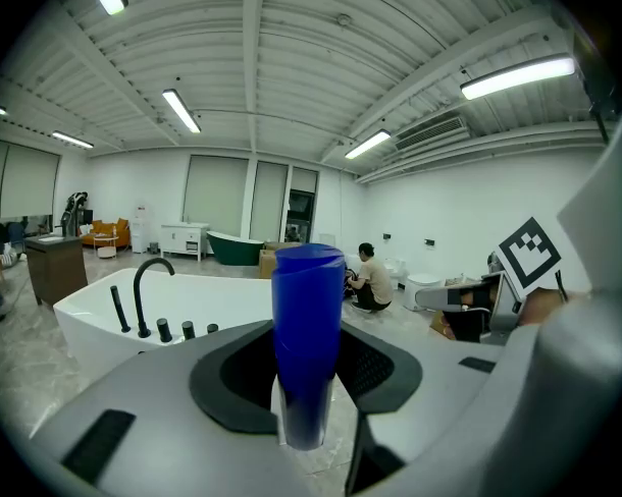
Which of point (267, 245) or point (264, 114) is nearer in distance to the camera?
point (264, 114)

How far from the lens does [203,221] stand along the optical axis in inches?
129.00

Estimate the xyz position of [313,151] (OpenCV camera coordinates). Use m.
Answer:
(0.079, -2.368, 3.375)

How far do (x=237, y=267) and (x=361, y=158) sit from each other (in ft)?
12.55

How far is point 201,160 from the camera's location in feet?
9.87

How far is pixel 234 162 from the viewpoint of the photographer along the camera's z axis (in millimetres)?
3275

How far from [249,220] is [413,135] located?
3.75 m

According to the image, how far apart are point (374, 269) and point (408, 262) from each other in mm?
1601

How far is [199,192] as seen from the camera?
3144 mm

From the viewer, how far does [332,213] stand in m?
4.13

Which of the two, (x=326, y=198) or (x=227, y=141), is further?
(x=326, y=198)

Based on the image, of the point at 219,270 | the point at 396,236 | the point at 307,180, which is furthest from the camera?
the point at 307,180

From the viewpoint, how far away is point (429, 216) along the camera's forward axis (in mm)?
2479

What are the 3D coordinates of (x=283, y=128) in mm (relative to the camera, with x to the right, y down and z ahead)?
(-505, -2343, 2528)

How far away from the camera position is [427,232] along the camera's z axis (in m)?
2.52

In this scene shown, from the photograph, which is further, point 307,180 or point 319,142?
point 307,180

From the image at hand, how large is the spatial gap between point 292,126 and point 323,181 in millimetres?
1715

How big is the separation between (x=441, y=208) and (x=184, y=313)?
3.73 meters

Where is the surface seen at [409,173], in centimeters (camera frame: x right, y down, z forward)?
(211.2, -159.2, 280.8)

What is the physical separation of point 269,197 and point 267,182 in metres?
0.37

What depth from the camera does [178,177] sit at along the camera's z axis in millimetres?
2830

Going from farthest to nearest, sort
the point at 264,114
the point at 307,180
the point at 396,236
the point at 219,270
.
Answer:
the point at 307,180 → the point at 396,236 → the point at 219,270 → the point at 264,114

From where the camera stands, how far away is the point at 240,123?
7.534 ft
